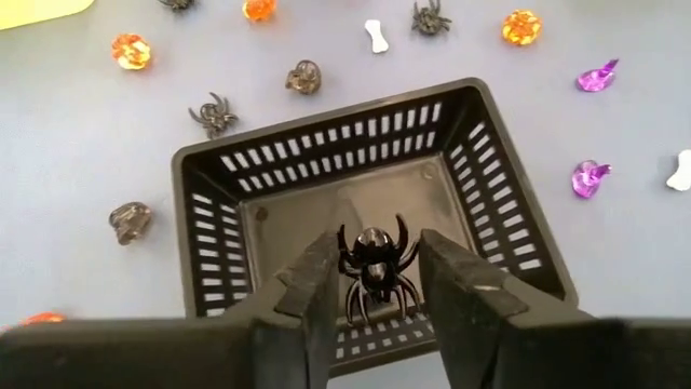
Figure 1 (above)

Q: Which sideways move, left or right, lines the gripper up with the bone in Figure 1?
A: right
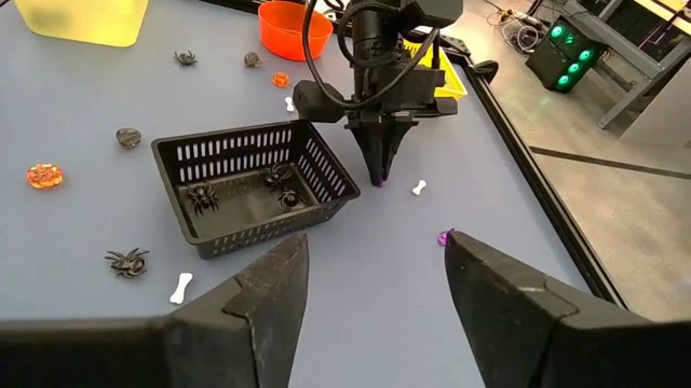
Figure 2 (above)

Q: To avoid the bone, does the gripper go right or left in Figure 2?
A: right
